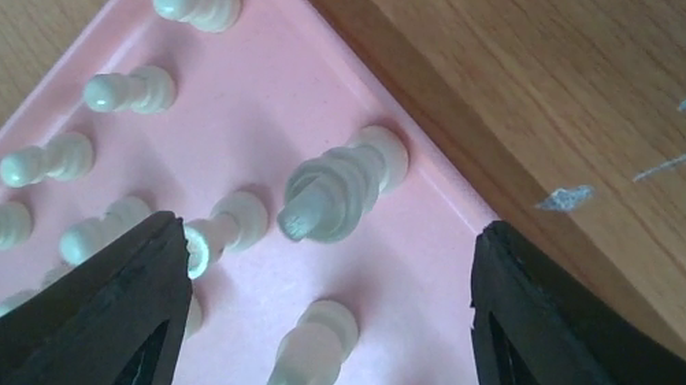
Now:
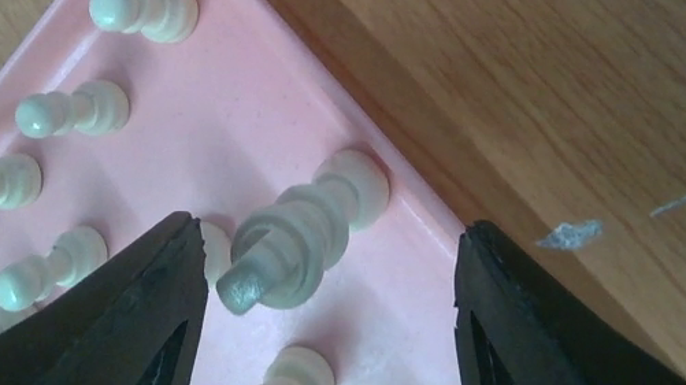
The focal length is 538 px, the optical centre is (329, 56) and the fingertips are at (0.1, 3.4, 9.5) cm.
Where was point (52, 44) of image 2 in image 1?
[109, 33]
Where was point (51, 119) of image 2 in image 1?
[115, 96]
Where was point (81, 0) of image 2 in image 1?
out of view
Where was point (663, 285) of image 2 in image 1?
[644, 240]
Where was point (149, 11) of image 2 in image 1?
[202, 3]
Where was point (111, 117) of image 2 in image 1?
[162, 97]
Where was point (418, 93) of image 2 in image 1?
[434, 77]
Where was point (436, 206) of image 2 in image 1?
[451, 174]
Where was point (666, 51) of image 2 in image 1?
[646, 40]
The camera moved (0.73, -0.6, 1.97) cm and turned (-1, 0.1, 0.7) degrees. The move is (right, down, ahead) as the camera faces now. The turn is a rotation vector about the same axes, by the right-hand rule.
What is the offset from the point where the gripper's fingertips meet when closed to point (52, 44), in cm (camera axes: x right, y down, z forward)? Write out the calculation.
In image 1: (109, 33)
Lens distortion: small
Corrected for the turn = (109, 33) rotated by (1, -0.1, -0.7) degrees = (107, 26)
Parallax in x = 107 - 52 = 55 px
Pixels from centre = 107 - 329 = -222 px
Depth = (focal length * move right - pixels from centre * move ahead) / parallax = (538 * 0.73 - (-222) * 1.97) / 55 = (392.74 - (-437.34)) / 55 = 830.08 / 55 = 15.1 cm
Right of the camera = (x - centre x) * depth / focal length = (52 - 329) * 15.1 / 538 = -7.8 cm
Down from the camera = (y - centre y) * depth / focal length = (44 - 56) * 15.1 / 538 = -0.3 cm
Offset = (right, down, depth) - fingertips = (-7.8, -0.3, 15.1) - (0.1, 3.4, 9.5) = (-7.9, -3.7, 5.6) cm
If I closed now, would that point be between the fingertips? no
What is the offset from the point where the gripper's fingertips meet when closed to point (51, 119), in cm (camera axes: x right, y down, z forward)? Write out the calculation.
In image 1: (115, 96)
Lens distortion: small
Corrected for the turn = (115, 96) rotated by (1, -0.1, -0.7) degrees = (115, 89)
Parallax in x = 115 - 51 = 64 px
Pixels from centre = 115 - 329 = -214 px
Depth = (focal length * move right - pixels from centre * move ahead) / parallax = (538 * 0.73 - (-214) * 1.97) / 64 = (392.74 - (-421.58)) / 64 = 814.32 / 64 = 12.7 cm
Right of the camera = (x - centre x) * depth / focal length = (51 - 329) * 12.7 / 538 = -6.6 cm
Down from the camera = (y - centre y) * depth / focal length = (119 - 56) * 12.7 / 538 = 1.5 cm
Offset = (right, down, depth) - fingertips = (-6.6, 1.5, 12.7) - (0.1, 3.4, 9.5) = (-6.7, -1.9, 3.2) cm
If I closed now, would that point be between the fingertips? no
